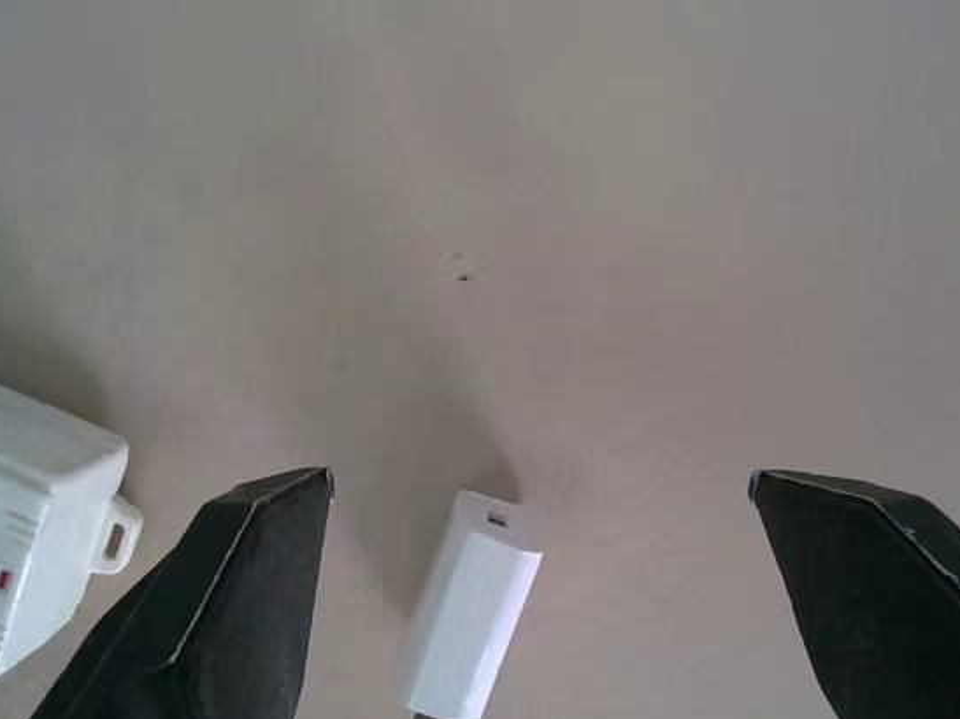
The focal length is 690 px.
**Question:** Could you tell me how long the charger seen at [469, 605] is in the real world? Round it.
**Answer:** ~6 centimeters

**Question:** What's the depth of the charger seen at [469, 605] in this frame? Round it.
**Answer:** ~16 centimeters

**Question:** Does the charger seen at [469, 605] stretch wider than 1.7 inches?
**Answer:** No

